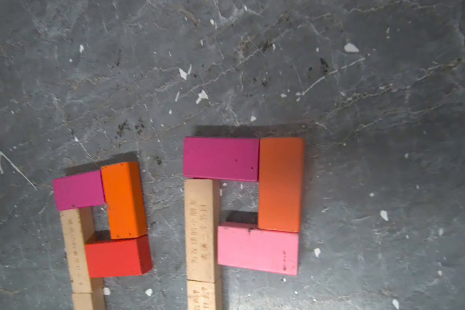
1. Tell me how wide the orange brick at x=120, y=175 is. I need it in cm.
approx. 3.1 cm
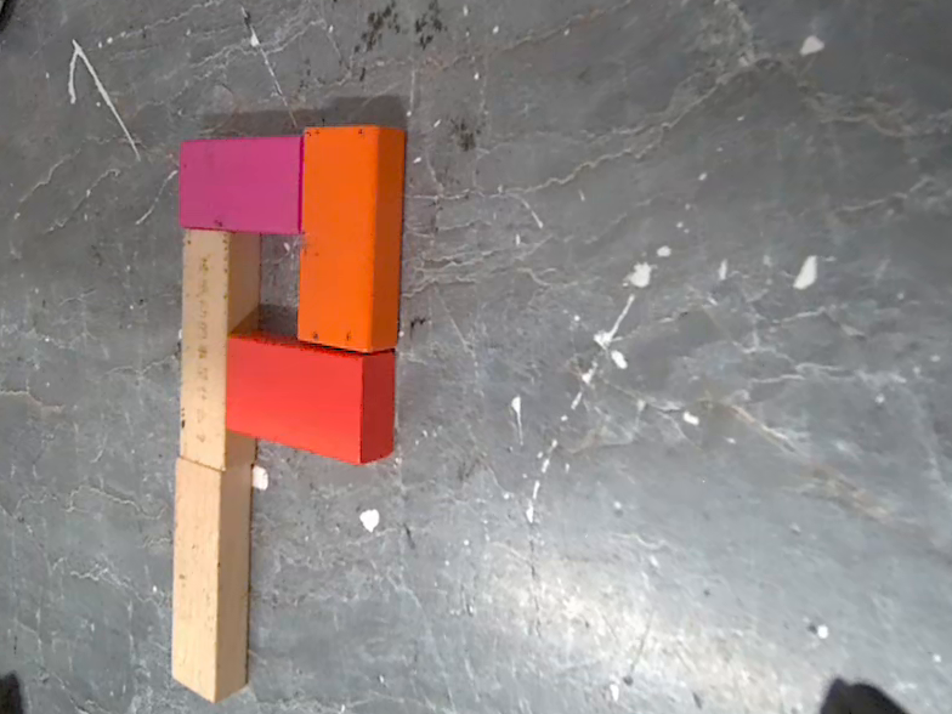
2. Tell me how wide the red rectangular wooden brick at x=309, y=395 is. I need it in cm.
approx. 3.0 cm
